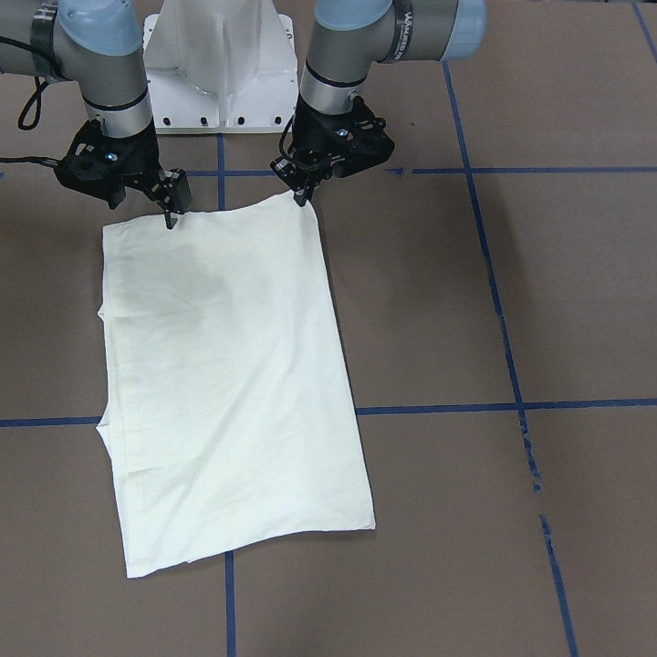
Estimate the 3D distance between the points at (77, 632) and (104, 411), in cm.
26.3
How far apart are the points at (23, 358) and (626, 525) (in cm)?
81.5
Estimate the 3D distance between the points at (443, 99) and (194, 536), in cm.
82.3
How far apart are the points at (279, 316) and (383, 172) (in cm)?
31.9
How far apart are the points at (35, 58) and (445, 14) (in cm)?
44.1
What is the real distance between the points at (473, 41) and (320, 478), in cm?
54.2
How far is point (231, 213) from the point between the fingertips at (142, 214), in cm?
13.3
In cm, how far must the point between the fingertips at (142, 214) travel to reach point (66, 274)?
14.3
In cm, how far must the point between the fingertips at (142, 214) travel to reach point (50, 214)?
16.3
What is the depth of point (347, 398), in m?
0.836
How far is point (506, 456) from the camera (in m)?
0.827
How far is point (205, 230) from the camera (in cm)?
92.8
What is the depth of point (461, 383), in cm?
86.9
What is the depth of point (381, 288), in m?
0.923
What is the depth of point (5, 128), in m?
1.013
